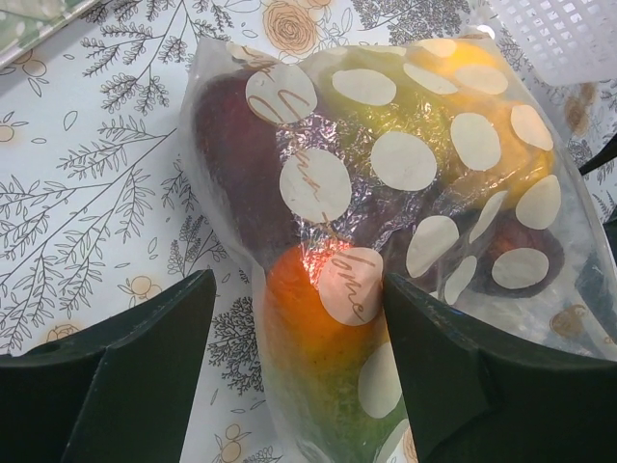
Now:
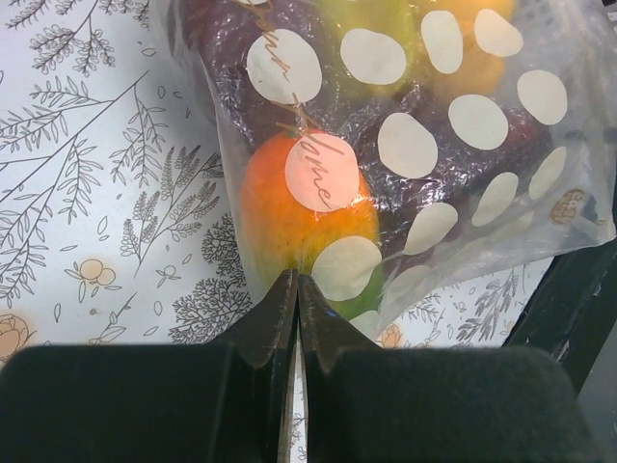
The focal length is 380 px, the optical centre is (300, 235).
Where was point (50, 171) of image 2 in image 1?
[110, 196]
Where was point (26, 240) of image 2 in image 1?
[86, 257]
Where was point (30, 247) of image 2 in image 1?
[89, 263]
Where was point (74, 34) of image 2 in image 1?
[137, 80]
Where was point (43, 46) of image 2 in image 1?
[111, 90]
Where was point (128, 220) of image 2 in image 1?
[175, 241]
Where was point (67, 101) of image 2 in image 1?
[128, 136]
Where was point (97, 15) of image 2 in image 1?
[156, 65]
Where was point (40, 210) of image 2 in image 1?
[99, 231]
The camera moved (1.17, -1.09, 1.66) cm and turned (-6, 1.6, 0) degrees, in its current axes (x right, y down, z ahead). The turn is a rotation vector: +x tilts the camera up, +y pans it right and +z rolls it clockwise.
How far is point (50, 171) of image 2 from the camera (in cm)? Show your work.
Same point in image 1: (110, 196)
Lens distortion: small
Corrected for the turn = (110, 196) rotated by (6, -1.6, 0) degrees = (93, 154)
Parallax in x = 93 - 50 = 43 px
Pixels from centre = 93 - 300 = -207 px
Depth = (focal length · move right - pixels from centre · move ahead) / parallax = (380 · 1.17 - (-207) · 1.66) / 43 = (444.6 - (-343.62)) / 43 = 788.22 / 43 = 18.3 cm
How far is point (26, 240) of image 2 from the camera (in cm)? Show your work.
Same point in image 1: (86, 257)
Lens distortion: small
Corrected for the turn = (86, 257) rotated by (6, -1.6, 0) degrees = (72, 217)
Parallax in x = 72 - 26 = 46 px
Pixels from centre = 72 - 300 = -228 px
Depth = (focal length · move right - pixels from centre · move ahead) / parallax = (380 · 1.17 - (-228) · 1.66) / 46 = (444.6 - (-378.48)) / 46 = 823.08 / 46 = 17.9 cm
